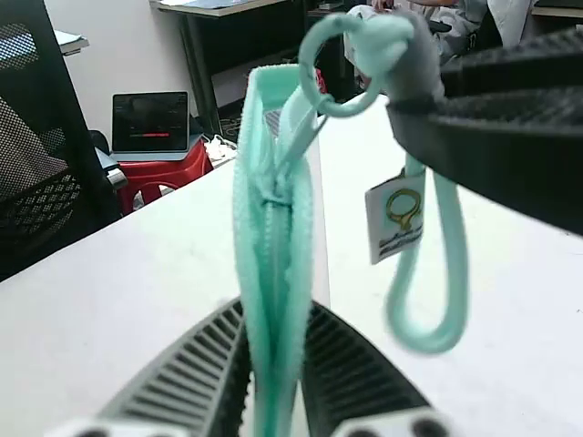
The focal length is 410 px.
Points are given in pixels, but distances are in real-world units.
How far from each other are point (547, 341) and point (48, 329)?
39.7 centimetres

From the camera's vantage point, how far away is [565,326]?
0.989 ft

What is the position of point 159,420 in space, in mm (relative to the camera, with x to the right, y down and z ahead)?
(-25, 39, 80)

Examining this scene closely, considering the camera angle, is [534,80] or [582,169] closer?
[582,169]

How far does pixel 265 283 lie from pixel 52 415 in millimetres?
275

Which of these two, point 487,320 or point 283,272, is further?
point 487,320

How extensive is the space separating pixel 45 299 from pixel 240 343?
36.1cm

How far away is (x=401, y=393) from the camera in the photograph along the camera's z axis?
0.284ft

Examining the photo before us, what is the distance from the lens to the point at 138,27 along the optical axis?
7.230ft

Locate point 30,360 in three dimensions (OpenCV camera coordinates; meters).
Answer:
(-0.211, 0.113, 0.333)

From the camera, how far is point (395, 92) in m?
0.121

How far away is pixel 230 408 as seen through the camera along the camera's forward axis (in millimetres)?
89

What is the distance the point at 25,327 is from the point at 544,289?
44.1 centimetres

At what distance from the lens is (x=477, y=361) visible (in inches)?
11.34

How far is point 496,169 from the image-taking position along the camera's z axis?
89 mm

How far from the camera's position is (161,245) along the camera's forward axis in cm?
42.6

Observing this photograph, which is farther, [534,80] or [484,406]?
[484,406]

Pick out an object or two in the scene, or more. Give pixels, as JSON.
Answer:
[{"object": "small white printed tag", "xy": [394, 216]}]
